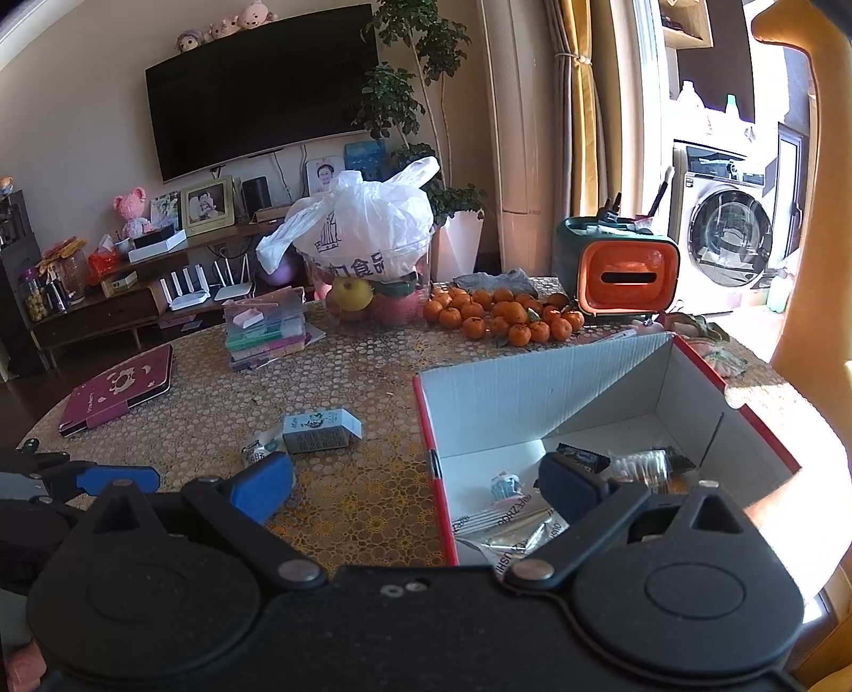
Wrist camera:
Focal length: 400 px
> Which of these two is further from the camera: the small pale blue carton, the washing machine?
Farther: the washing machine
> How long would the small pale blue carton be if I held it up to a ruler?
Estimated 8.8 centimetres.
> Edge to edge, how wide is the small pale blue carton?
4.2 centimetres
